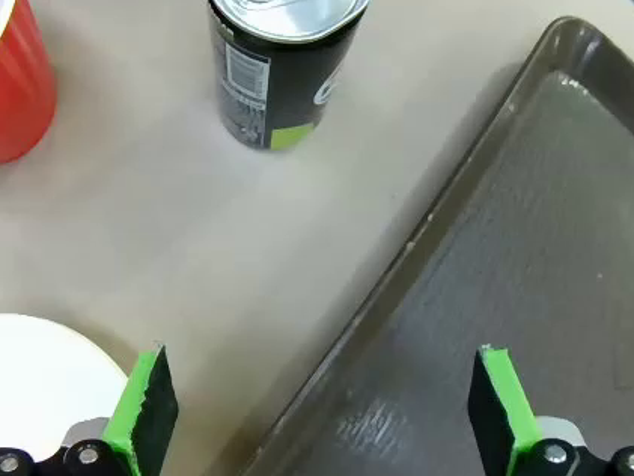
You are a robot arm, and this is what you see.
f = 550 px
Q1. Is the gap between the camera and pixel 51,381 smaller than 30 cm? Write 1 for yes and 0 for no.
A1. 1

Q2. Roughly how far is pixel 286,67 from pixel 295,104 in the actual scene?
A2. 3.3 cm.

Q3. Tell me how far into the scene pixel 505,70 sits, measured from the camera.
A3. 28.1 cm.

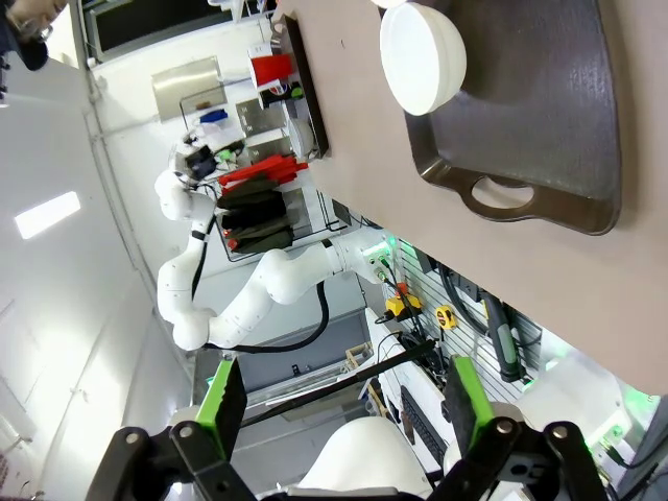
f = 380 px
Q4. Is the gap between the camera and pixel 252,104 smaller than 800 cm? Write 1 for yes and 0 for no.
A4. 1

Q5. Roughly how far is pixel 620,165 from pixel 122,123 in the actual scene?
A5. 418.6 cm.

Q6. Tell me how far into the scene pixel 546,36 sits, measured from the camera.
A6. 21.4 cm.

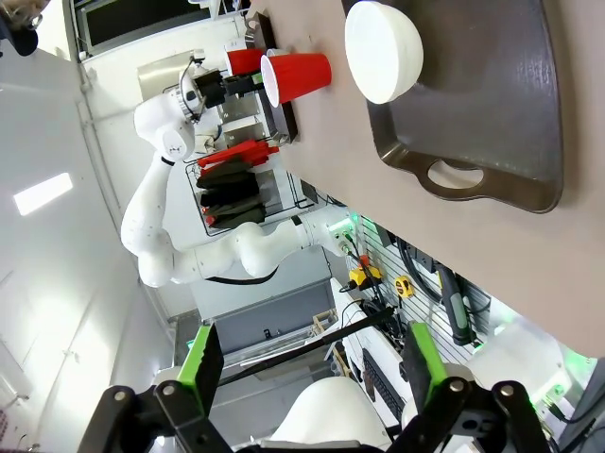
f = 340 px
Q7. Is the gap between the camera and pixel 285,325 smaller than 1000 cm? Write 1 for yes and 0 for no.
A7. 1

Q8. Roughly how far is pixel 431,274 from pixel 285,325 in the actual scene?
A8. 461.0 cm.

Q9. Tell me how far into the scene pixel 257,420 sits, measured from the camera.
A9. 382.4 cm.

